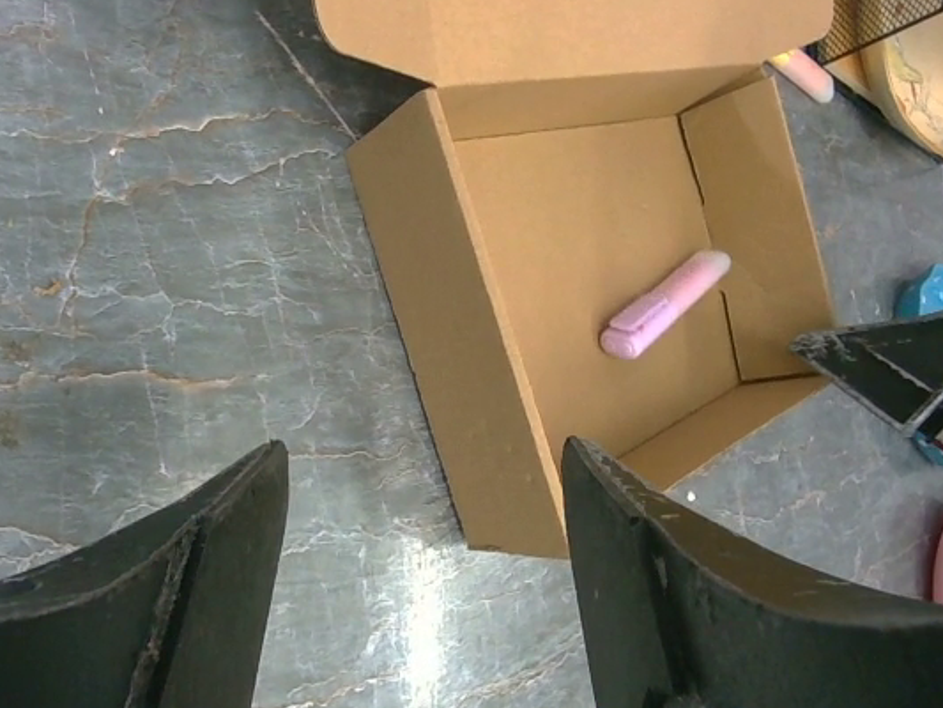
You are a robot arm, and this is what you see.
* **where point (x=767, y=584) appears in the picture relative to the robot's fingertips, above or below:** below
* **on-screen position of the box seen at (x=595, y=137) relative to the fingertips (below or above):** above
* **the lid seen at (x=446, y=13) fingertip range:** 17.1cm
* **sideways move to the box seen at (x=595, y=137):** right by 9.5cm
